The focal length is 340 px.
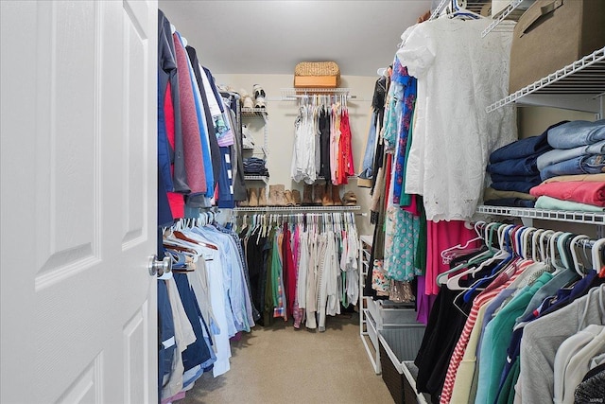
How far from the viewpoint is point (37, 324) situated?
0.42 m

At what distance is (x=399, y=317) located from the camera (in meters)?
2.13

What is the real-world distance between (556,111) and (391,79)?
0.70 meters

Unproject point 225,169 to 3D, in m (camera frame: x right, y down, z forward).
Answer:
(-0.46, -0.19, 2.07)

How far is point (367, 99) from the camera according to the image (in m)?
3.62

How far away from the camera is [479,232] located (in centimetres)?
138

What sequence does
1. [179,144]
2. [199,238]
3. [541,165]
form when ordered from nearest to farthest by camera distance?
[541,165] < [179,144] < [199,238]

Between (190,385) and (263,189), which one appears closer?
(190,385)

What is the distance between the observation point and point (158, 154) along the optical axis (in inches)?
47.5

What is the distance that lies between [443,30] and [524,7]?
283 millimetres

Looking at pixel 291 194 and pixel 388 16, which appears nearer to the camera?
pixel 388 16

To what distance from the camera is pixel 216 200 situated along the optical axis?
204cm

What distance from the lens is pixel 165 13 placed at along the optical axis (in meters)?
2.44

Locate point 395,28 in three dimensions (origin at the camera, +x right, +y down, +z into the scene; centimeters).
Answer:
(72, -134, 266)

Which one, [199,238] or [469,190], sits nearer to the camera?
[469,190]

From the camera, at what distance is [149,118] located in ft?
3.04

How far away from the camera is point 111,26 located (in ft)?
2.16

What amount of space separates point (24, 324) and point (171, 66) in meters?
1.13

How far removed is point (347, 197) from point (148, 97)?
2642 mm

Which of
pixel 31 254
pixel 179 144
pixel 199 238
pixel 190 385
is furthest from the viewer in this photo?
pixel 199 238

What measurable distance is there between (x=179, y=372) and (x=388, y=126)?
146cm

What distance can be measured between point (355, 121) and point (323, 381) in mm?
2496

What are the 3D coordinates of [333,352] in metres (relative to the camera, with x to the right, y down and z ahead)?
(0.23, 1.14, 2.61)
